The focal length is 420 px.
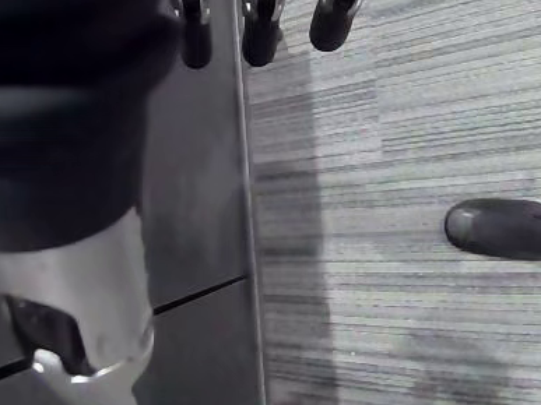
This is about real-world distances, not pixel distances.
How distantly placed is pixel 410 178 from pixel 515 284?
0.560 feet

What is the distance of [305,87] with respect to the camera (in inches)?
25.88

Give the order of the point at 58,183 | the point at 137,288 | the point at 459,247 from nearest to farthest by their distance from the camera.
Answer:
the point at 58,183
the point at 137,288
the point at 459,247

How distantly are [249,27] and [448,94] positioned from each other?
1.729ft

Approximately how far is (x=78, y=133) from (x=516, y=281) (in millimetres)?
618

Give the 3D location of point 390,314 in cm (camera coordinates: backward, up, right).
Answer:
(-61.0, -14.7, 15.5)

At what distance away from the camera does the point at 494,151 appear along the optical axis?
582 millimetres

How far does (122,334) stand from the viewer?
80mm

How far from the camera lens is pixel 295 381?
65.9 centimetres

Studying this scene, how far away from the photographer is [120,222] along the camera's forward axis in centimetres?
7.0

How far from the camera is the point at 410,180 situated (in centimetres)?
60.5

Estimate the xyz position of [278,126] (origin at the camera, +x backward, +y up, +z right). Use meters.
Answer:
(-0.671, 0.121, 0.012)

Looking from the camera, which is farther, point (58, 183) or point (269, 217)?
point (269, 217)

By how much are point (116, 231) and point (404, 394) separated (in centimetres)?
61.8

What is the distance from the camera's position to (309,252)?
0.647 meters

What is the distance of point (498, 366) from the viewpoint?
57.4 centimetres

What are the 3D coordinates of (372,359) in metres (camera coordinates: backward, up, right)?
(-0.617, -0.208, 0.132)

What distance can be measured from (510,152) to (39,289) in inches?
24.27

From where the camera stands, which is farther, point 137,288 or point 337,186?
point 337,186

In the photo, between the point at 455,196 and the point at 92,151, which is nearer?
the point at 92,151

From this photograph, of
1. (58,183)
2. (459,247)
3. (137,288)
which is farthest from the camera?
(459,247)

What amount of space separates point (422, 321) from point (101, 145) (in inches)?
23.72

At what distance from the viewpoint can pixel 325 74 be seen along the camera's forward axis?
0.647m
